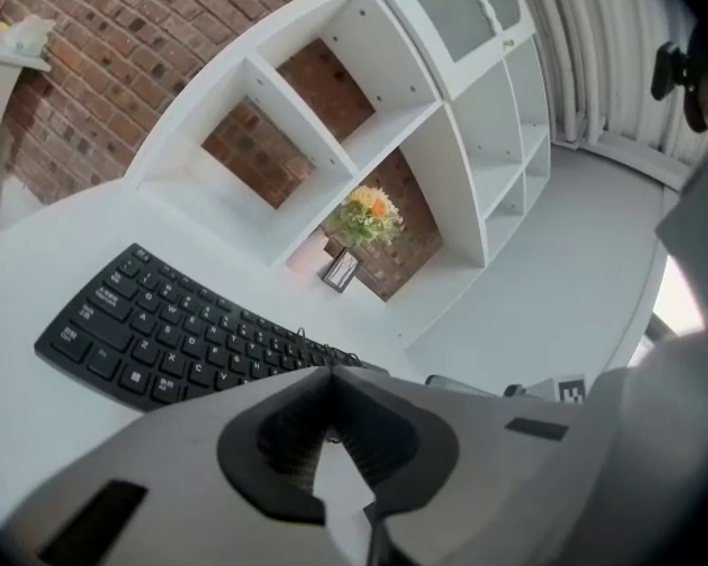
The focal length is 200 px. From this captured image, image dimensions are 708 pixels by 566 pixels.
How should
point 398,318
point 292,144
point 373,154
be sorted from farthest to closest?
point 398,318, point 292,144, point 373,154

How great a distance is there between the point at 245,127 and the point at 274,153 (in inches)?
4.23

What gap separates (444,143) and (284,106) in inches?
14.65

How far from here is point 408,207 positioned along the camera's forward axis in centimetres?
79.8

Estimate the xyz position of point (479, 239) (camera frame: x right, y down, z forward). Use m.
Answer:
(0.446, -0.144, 0.638)

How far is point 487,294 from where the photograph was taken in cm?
75.2

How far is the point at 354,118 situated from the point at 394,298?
0.773 m

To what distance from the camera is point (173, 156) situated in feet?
0.680

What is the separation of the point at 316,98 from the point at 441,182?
0.446m

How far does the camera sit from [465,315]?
775 mm

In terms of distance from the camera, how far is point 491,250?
2.520ft

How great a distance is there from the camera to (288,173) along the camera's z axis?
1.663ft

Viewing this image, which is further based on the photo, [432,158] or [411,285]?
[411,285]

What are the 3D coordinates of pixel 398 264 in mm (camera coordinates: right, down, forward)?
(223, -90, 981)

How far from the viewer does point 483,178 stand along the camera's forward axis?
0.606 meters

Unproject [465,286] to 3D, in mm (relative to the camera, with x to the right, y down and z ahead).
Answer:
(469, 21, 794)

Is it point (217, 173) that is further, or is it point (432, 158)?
point (432, 158)

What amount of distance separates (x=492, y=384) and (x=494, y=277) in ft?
1.378

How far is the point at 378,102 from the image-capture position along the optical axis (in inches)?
15.42

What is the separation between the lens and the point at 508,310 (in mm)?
693

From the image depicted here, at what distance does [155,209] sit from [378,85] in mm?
516

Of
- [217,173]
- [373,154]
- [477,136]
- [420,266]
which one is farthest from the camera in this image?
[420,266]

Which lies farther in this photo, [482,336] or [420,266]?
[420,266]
